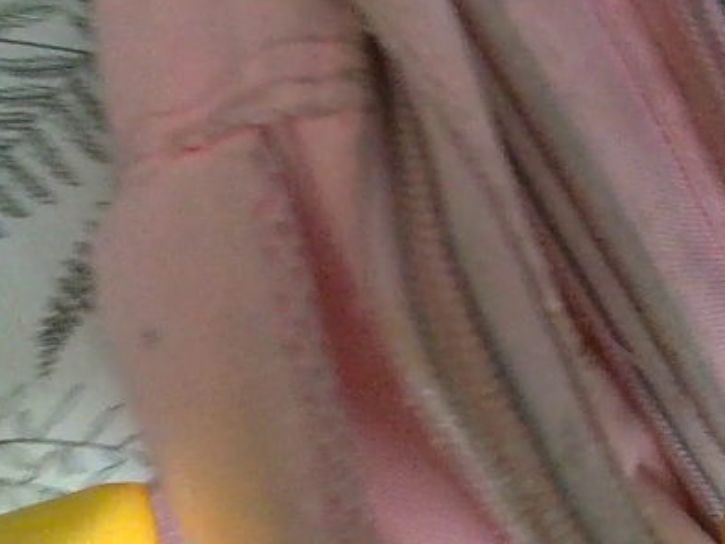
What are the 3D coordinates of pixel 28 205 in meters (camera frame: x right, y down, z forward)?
(-0.052, -0.010, 0.116)

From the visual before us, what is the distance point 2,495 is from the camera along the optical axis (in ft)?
0.379

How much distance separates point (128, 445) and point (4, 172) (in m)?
0.048

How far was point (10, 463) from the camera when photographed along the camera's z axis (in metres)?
0.116

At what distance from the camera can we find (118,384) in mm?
123

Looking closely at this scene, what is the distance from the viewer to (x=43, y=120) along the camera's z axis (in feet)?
0.382

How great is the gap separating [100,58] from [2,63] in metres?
0.014

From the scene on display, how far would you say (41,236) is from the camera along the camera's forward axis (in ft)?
0.383

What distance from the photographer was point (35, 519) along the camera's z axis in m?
0.085

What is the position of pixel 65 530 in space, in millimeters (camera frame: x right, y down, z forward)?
(-32, 28, 82)

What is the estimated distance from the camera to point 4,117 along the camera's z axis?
0.374 ft

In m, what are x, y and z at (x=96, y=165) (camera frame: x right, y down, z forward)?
(-0.043, -0.017, 0.120)

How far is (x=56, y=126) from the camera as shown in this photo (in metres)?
0.117

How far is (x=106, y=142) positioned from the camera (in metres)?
0.120
